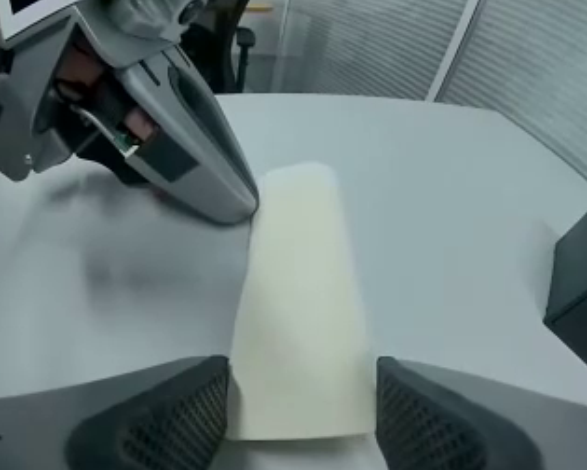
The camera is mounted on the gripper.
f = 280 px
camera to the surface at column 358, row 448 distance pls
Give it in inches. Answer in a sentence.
From where the picture was taken, the surface at column 358, row 448 is about 4.5 in away.
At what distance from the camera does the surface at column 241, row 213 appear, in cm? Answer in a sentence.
The surface at column 241, row 213 appears at a camera distance of 17.8 cm.
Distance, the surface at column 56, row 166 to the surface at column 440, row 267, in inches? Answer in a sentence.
Measured point to point, the surface at column 56, row 166 and the surface at column 440, row 267 are 12.7 in apart.
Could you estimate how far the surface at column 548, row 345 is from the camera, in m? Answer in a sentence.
In this image, the depth of the surface at column 548, row 345 is roughly 0.169 m.
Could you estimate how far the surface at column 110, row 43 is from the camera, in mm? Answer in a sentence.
From where the picture was taken, the surface at column 110, row 43 is about 92 mm away.
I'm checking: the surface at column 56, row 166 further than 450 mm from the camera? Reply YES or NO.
NO
